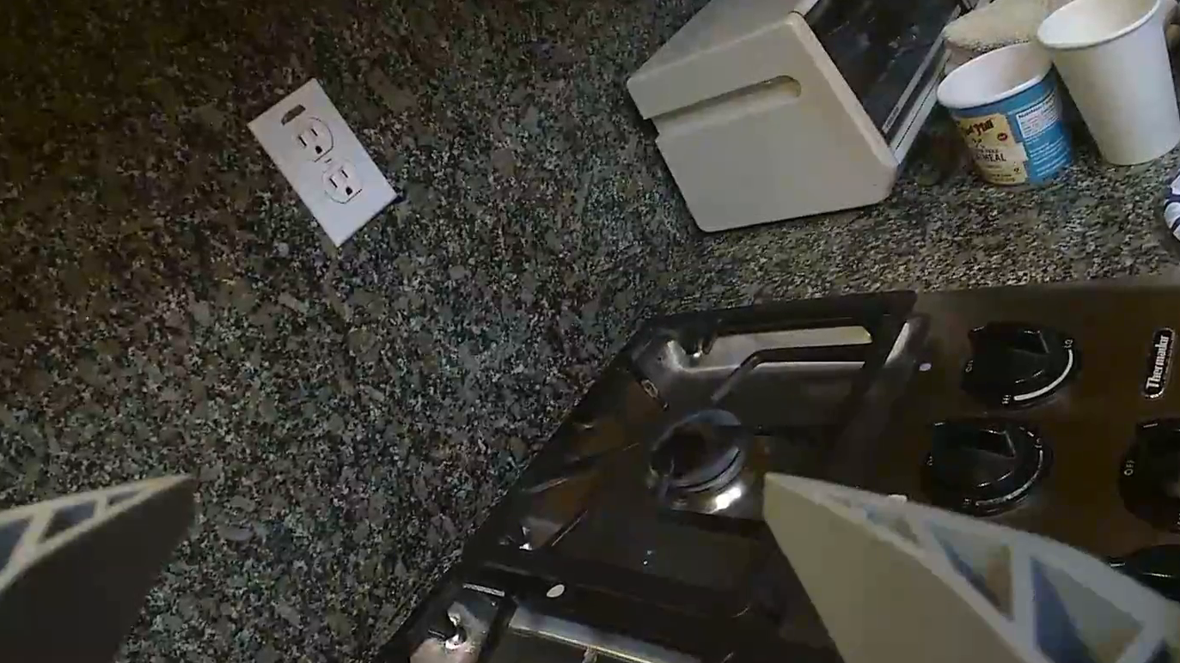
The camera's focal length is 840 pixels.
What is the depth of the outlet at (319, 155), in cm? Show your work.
True size ~ 11.0 cm
Edge pixels: (280, 101), (366, 220)
Size in pixels = sqrt((366 - 280)**2 + (220 - 101)**2) = 147 px
Distance = focal length * true size / size in pixels = 840 * 11.0 / 147 = 62.9 cm
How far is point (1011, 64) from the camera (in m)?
0.607
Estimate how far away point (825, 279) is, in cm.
66.8
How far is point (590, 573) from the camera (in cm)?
50.1
